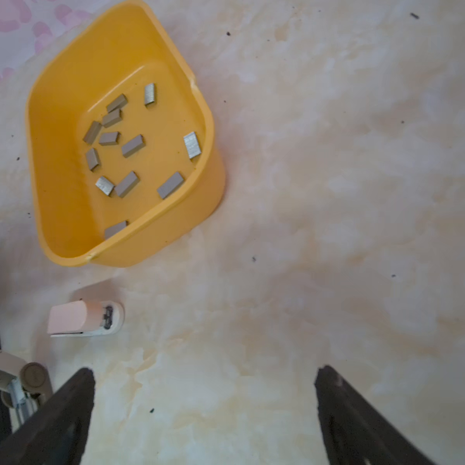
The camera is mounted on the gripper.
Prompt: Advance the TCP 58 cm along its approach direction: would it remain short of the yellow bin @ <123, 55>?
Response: no

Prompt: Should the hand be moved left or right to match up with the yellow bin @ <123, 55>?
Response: left

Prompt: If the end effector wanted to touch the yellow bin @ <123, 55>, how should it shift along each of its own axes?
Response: left by 8.7 cm / up by 12.3 cm / forward by 29.5 cm

